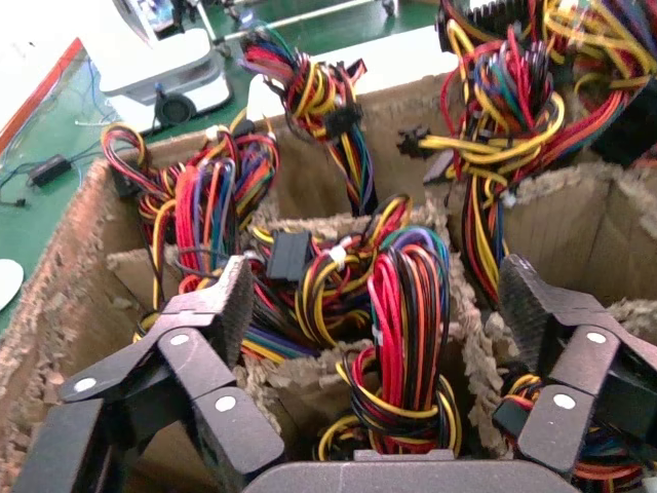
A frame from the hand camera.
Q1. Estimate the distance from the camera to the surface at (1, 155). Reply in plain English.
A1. The photo places the surface at (1, 155) at a depth of 279.0cm.

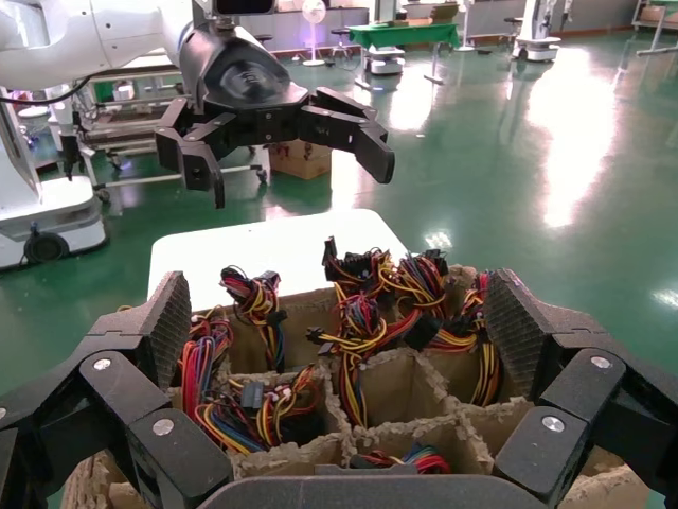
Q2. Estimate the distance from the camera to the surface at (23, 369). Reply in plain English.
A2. The photo places the surface at (23, 369) at a depth of 174.4cm.

